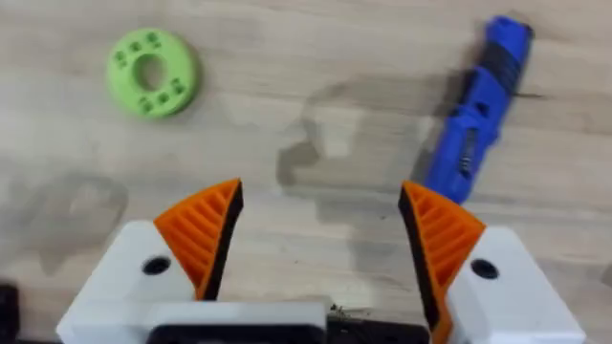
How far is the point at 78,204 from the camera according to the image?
0.400 metres

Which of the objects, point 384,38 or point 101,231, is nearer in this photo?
point 384,38

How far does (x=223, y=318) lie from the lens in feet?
0.316

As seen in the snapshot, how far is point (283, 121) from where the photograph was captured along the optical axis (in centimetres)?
37.5

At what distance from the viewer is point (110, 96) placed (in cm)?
37.6

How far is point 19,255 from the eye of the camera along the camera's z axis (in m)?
0.414

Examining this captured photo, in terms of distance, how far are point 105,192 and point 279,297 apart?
233 mm

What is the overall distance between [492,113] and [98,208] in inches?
17.03

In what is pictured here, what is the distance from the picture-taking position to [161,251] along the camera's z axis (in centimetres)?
12.7

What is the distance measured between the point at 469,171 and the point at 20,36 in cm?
48.1

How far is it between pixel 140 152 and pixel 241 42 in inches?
6.46

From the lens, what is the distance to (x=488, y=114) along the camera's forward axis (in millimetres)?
330

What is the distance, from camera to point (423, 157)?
0.377 metres

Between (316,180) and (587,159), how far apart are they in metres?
0.290

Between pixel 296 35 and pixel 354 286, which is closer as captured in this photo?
pixel 296 35

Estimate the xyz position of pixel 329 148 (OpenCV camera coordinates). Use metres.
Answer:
(0.021, -0.020, 0.379)

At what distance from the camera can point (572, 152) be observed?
14.61 inches

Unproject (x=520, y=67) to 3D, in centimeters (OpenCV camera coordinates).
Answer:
(19.6, -9.3, 32.6)

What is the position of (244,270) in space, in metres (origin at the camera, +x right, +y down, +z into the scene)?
(-0.077, 0.121, 0.408)

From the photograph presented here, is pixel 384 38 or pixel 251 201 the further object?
pixel 251 201

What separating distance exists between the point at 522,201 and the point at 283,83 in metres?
0.290
